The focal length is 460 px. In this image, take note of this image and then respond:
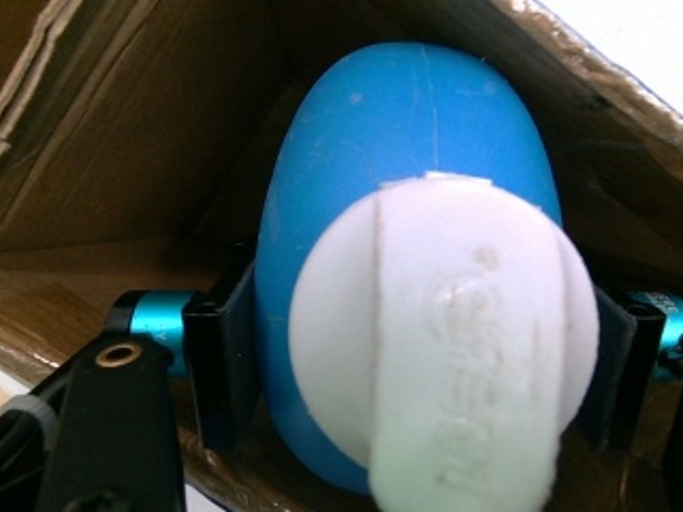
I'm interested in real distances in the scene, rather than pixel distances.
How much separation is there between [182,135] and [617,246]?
0.139 metres

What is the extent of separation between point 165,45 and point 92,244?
6.7 cm

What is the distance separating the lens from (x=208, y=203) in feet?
0.774

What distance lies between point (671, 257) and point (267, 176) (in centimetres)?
18.1

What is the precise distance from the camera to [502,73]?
0.076 metres

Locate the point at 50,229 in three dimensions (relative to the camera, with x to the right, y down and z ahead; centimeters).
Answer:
(-7.4, -0.7, 12.0)

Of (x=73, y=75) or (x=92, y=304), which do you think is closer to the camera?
(x=73, y=75)

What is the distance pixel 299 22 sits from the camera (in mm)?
156

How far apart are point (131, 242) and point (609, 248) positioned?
15.7 centimetres

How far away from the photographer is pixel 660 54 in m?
0.229

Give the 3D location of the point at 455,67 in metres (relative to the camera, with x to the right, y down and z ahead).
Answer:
(0.019, -0.032, 0.077)

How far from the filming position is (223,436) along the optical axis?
0.263 ft

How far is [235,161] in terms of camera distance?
0.770 feet

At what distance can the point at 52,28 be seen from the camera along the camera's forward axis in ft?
0.261

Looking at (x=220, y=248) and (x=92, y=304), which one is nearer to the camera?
(x=92, y=304)

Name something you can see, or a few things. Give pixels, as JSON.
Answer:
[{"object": "blue bottle", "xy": [389, 161]}]

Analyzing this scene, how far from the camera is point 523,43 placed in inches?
3.11

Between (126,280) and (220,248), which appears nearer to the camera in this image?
(126,280)
